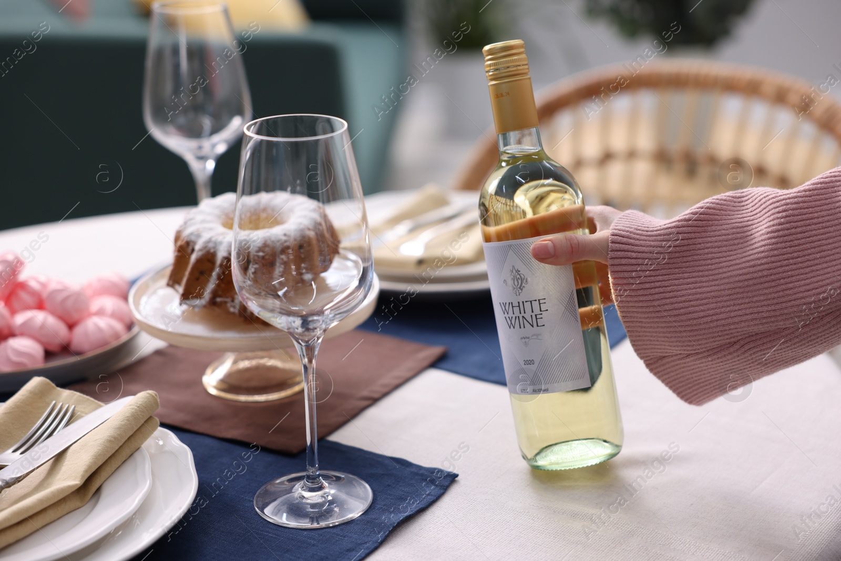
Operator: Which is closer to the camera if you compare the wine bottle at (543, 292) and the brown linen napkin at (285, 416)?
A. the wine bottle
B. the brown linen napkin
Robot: A. the wine bottle
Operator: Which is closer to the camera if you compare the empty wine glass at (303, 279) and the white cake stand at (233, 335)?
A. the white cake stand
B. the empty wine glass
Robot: B. the empty wine glass
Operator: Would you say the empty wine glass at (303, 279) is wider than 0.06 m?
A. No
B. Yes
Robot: B. Yes
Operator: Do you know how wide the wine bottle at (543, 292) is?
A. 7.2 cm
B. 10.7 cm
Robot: A. 7.2 cm
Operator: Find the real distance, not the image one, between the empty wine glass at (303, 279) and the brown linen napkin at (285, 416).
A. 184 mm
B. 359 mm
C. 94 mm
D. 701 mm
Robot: A. 184 mm
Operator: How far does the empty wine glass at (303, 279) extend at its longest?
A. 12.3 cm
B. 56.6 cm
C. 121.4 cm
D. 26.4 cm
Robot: D. 26.4 cm
